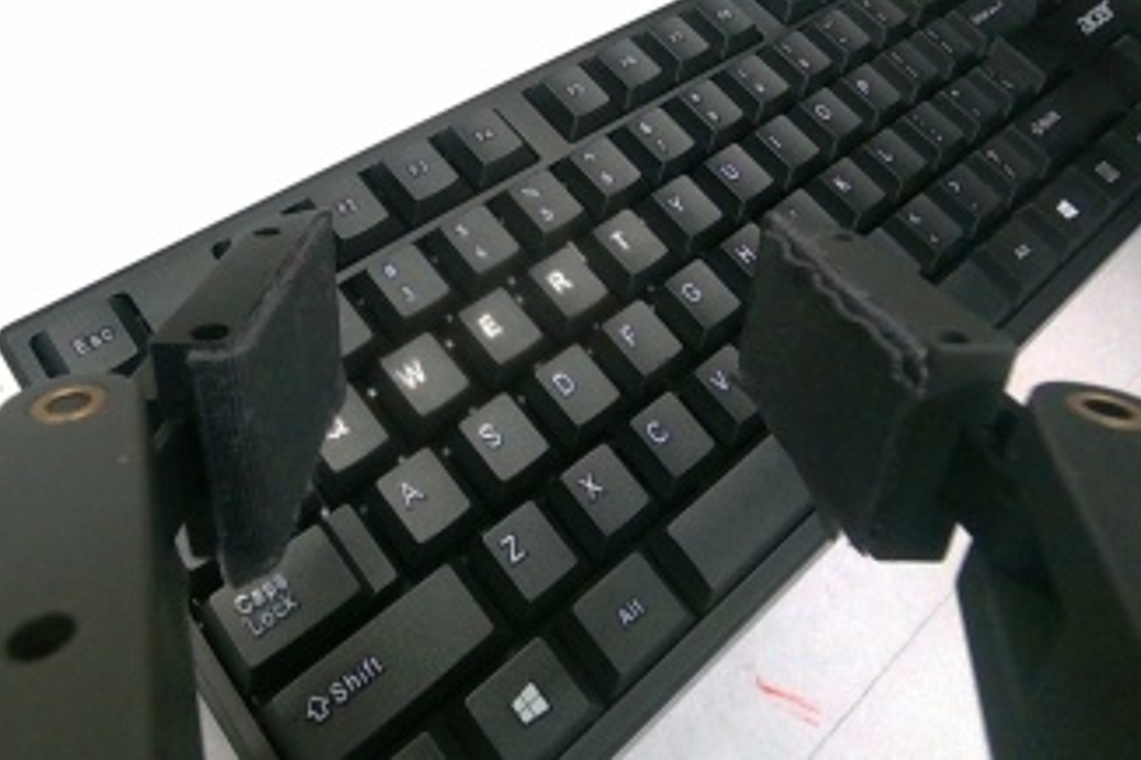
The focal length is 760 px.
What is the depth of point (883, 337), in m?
0.081
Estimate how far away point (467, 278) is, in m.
0.160
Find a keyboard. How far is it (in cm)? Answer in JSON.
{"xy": [908, 89], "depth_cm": 20.9}
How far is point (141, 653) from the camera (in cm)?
5.0
